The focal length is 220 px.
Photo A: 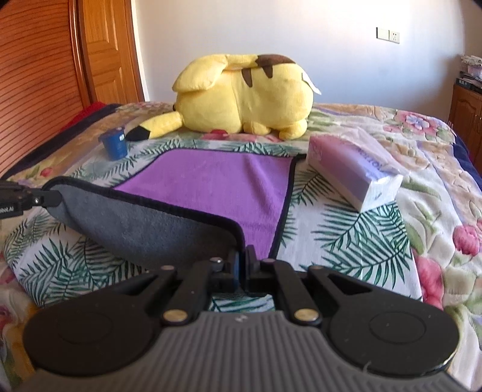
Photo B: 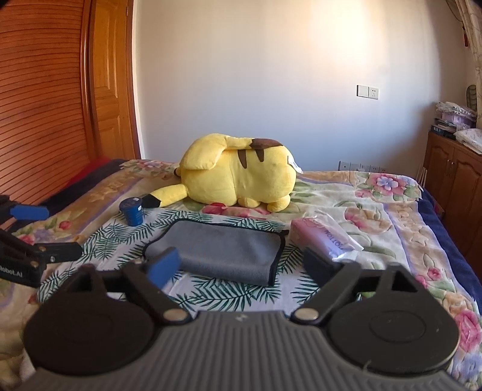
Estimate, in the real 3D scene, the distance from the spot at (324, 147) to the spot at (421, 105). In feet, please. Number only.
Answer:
3
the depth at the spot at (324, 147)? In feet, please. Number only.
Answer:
5
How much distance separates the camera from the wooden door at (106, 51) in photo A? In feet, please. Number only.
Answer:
4
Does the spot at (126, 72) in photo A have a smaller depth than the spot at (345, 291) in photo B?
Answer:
no
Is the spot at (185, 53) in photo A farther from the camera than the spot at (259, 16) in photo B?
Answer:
yes
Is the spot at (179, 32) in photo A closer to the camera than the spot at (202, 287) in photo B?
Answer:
no
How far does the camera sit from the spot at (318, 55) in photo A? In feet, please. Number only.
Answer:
4
